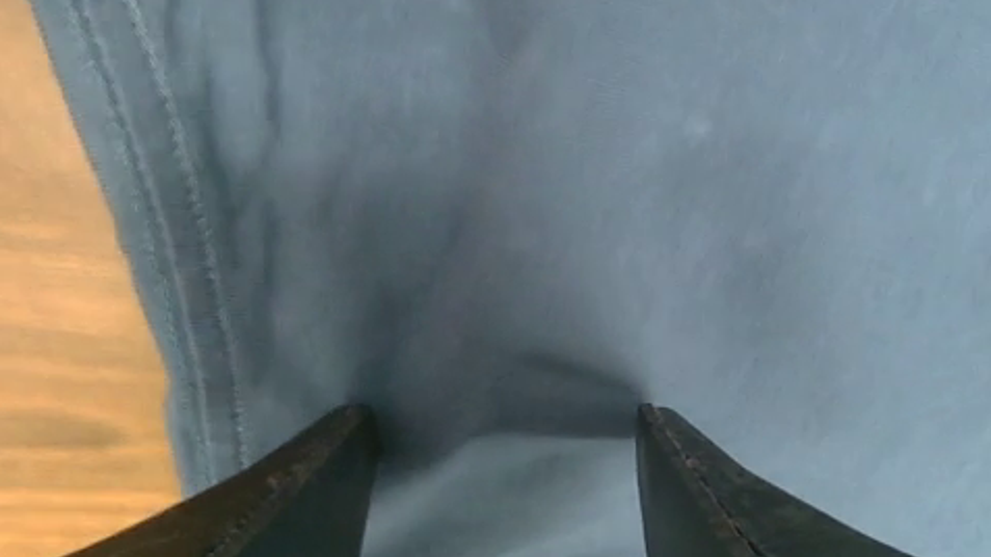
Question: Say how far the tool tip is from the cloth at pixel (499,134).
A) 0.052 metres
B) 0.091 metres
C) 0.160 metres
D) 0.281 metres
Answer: A)

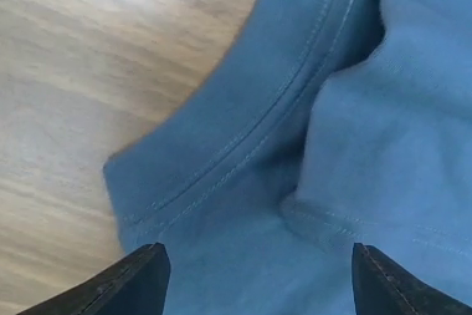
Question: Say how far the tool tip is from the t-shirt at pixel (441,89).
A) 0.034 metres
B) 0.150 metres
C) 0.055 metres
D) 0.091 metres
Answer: D)

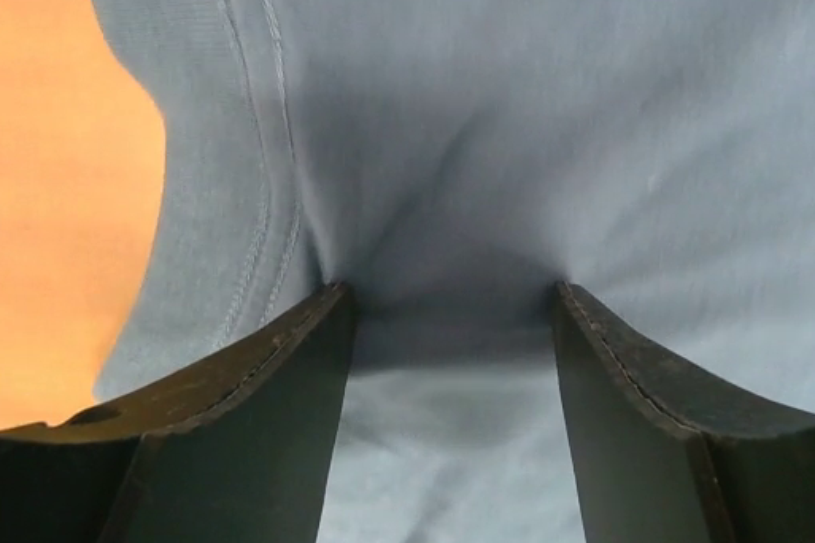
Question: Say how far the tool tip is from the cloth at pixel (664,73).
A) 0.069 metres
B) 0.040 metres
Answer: A)

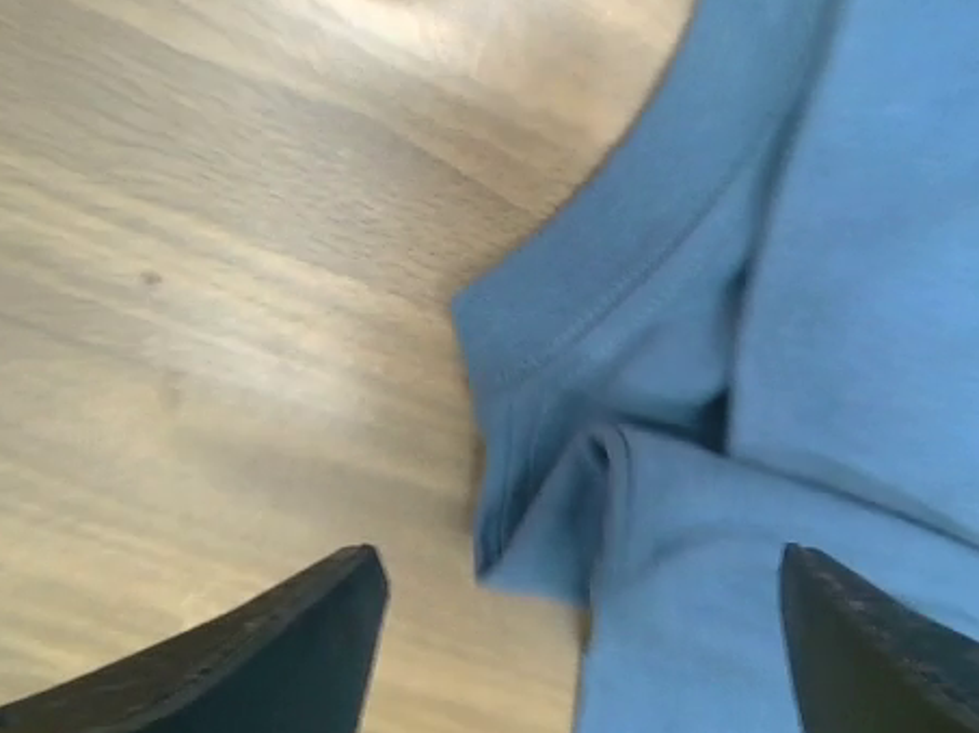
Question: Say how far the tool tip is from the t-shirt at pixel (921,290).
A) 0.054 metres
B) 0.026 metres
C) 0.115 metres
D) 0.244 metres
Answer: C)

